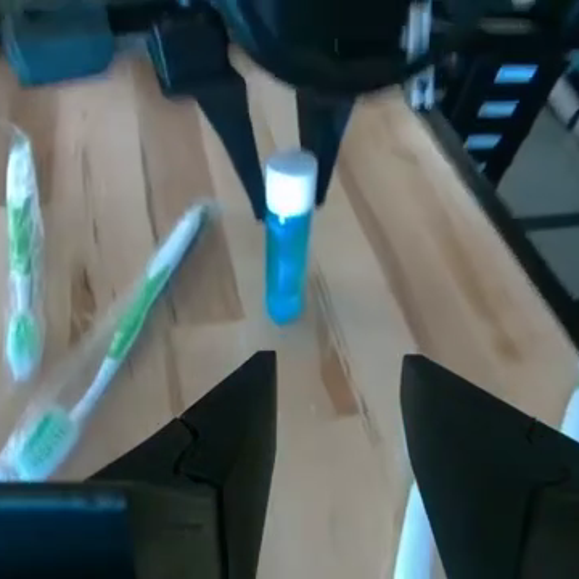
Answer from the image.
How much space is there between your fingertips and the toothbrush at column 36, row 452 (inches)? Something like 6.0 in.
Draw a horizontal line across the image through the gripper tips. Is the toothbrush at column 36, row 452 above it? No.
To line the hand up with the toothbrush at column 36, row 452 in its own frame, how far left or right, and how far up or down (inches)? The in-plane displacement from the gripper axis to the toothbrush at column 36, row 452 amounts to 4.4 in left and 2.9 in down.
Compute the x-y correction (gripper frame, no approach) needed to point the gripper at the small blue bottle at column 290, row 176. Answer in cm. It's 1.1 cm left and 2.8 cm up in the gripper's frame.
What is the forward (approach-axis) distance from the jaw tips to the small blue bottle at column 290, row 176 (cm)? 12.3 cm from the fingertips.
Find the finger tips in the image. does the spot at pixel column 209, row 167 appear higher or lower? The spot at pixel column 209, row 167 is higher in the image.
